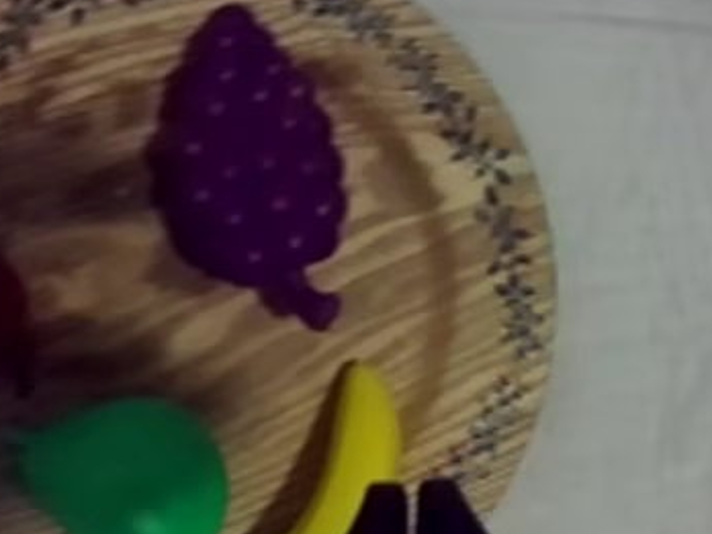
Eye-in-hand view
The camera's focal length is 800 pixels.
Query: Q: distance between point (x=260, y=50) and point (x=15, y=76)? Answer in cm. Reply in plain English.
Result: My estimate is 10.8 cm.
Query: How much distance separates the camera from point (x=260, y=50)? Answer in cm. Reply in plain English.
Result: Looks like 33.2 cm.
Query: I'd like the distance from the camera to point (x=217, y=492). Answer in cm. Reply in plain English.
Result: It's about 29.2 cm away.
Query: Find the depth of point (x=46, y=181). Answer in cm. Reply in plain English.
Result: Somewhere near 32.1 cm.
